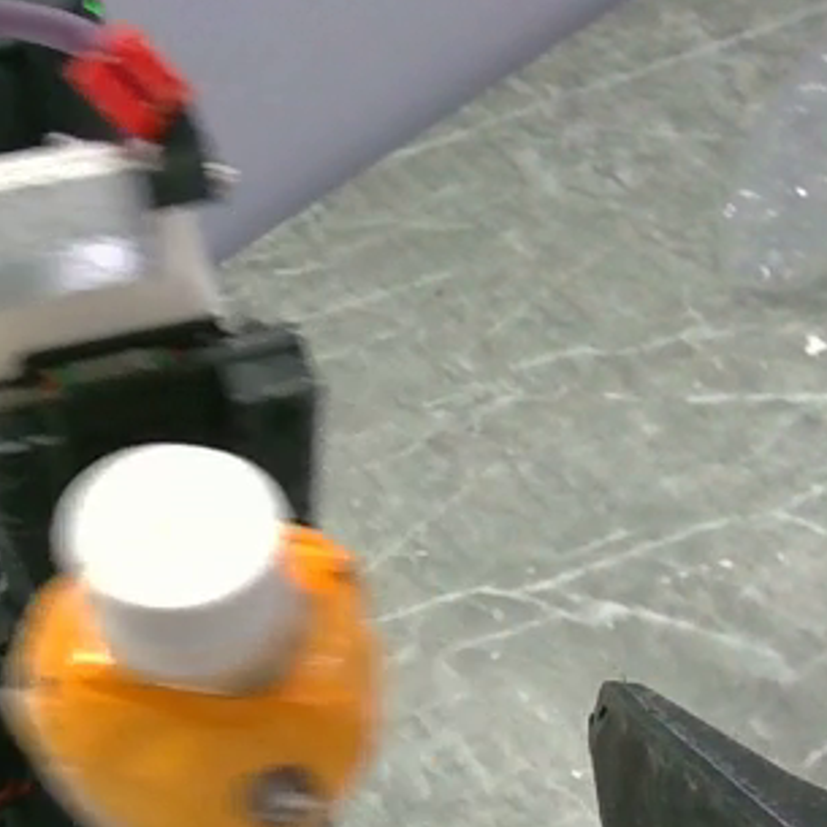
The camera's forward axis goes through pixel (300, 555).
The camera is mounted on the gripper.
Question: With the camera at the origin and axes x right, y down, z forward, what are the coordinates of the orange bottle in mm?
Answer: -17, 22, 181

